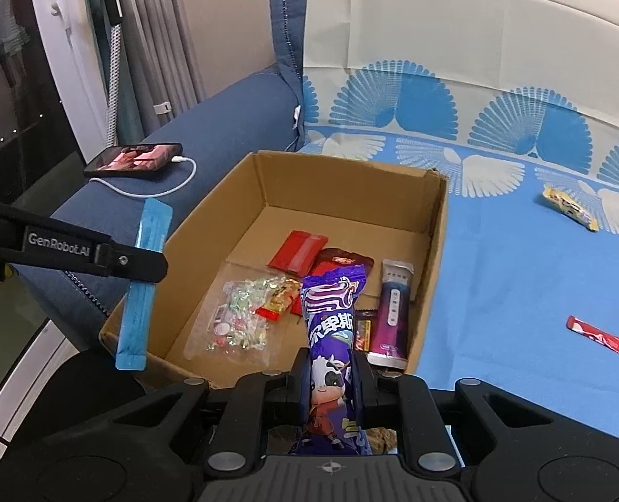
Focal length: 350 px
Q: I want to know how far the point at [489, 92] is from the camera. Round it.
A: It's roughly 0.59 m from the lens.
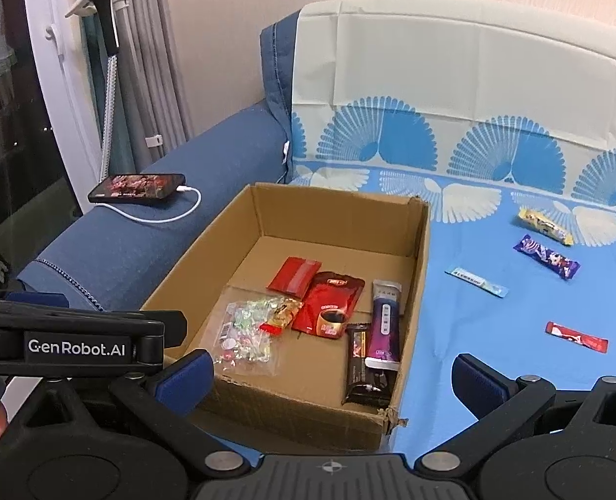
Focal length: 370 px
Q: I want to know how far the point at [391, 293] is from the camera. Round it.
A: It's roughly 0.49 m from the lens.
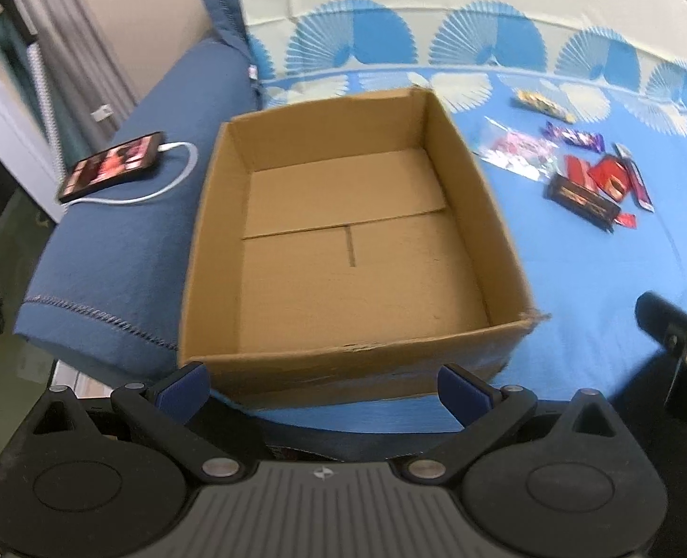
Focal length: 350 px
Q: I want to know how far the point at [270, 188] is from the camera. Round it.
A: It's roughly 0.48 m from the lens.
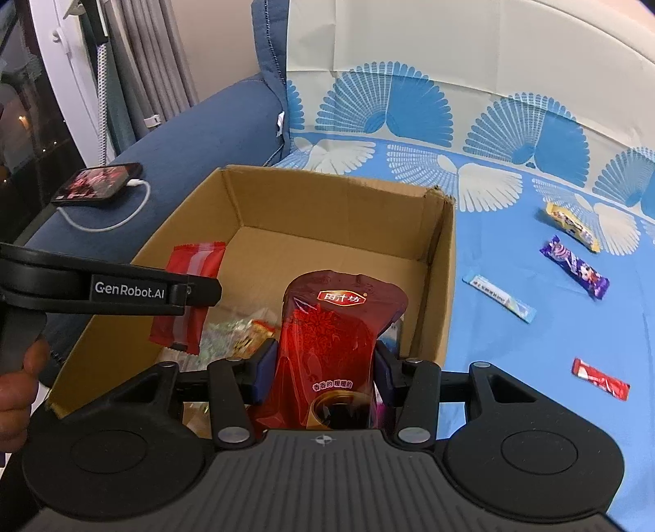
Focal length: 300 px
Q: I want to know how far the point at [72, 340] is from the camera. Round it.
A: It's roughly 0.24 m from the lens.
